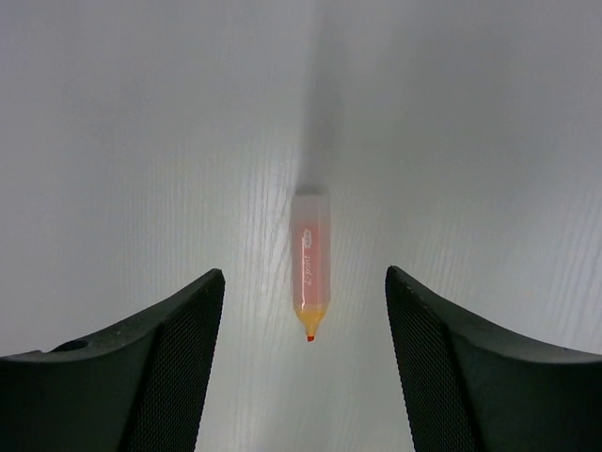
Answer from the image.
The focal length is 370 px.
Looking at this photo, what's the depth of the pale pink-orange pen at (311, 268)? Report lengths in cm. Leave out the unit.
24.7
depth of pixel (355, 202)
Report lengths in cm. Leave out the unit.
24.2
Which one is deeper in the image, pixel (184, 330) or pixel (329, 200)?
pixel (329, 200)
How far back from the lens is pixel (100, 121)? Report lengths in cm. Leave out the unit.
24.7
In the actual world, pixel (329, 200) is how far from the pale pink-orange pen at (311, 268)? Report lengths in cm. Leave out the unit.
4.7
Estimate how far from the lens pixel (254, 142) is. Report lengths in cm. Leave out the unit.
23.9
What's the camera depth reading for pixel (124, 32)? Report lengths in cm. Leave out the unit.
23.2
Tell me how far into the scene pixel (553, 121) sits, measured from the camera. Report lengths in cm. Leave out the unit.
21.8
